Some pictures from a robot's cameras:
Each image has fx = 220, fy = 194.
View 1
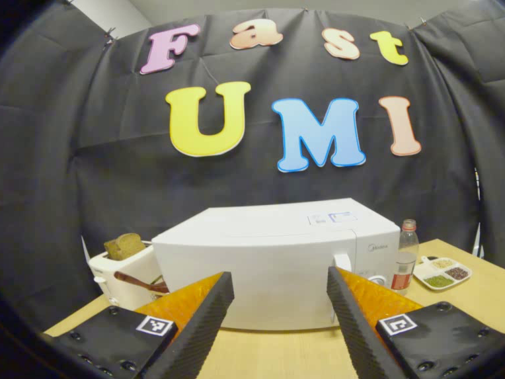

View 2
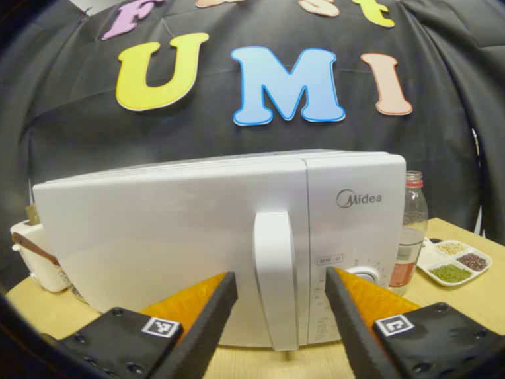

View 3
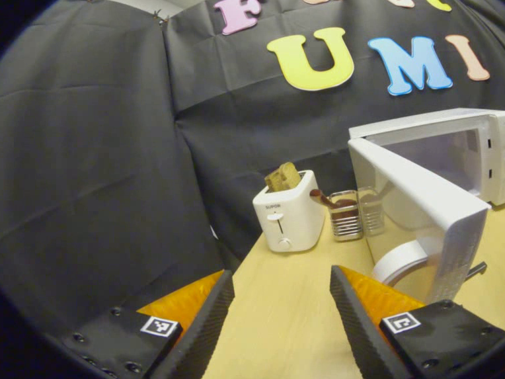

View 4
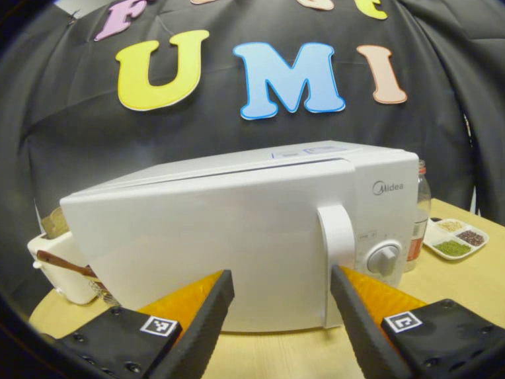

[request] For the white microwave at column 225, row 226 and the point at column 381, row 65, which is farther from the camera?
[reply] Ranking the white microwave at column 225, row 226 and the point at column 381, row 65 by depth, the farther comes out as the point at column 381, row 65.
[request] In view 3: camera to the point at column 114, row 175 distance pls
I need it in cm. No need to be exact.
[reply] Relative to the camera, the point at column 114, row 175 sits at a depth of 59 centimetres.
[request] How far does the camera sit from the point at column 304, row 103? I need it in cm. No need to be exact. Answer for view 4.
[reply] Looking through the camera, the point at column 304, row 103 is about 63 centimetres away.
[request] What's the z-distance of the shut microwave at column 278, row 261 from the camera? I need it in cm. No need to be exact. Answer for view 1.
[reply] Relative to the camera, the shut microwave at column 278, row 261 sits at a depth of 32 centimetres.
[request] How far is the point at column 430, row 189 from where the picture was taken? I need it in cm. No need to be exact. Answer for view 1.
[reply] The z-distance from the camera to the point at column 430, row 189 is 71 centimetres.
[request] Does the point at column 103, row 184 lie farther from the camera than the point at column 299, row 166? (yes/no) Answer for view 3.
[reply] No
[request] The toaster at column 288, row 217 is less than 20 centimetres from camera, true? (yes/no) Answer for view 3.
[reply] No
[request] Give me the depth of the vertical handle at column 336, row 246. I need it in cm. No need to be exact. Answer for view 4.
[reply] The z-distance from the camera to the vertical handle at column 336, row 246 is 14 centimetres.
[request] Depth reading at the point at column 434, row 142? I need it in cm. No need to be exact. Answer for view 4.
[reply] The camera sees the point at column 434, row 142 at a depth of 62 centimetres.
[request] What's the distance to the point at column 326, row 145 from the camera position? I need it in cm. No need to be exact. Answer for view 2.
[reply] Along the camera's viewing axis, the point at column 326, row 145 is 63 centimetres out.
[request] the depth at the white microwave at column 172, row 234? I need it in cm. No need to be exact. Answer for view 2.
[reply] From the lens, the white microwave at column 172, row 234 is about 16 centimetres away.
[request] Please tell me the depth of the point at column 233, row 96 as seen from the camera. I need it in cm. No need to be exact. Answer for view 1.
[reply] The point at column 233, row 96 is at a depth of 77 centimetres.
